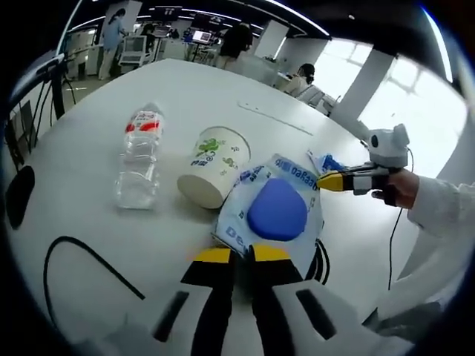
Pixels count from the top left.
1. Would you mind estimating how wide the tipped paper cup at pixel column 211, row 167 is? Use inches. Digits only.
2.2
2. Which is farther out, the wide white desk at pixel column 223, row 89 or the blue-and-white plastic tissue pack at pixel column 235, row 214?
wide white desk
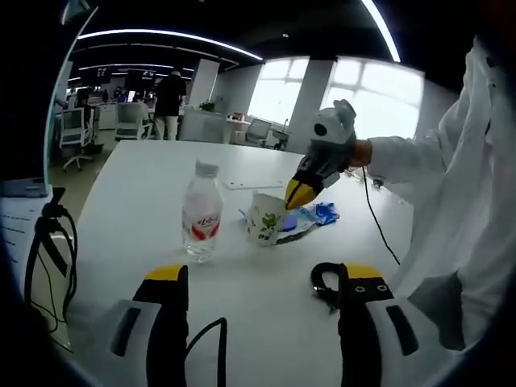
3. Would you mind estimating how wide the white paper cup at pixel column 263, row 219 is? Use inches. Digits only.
2.5
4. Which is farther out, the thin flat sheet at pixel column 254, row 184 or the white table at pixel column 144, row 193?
thin flat sheet
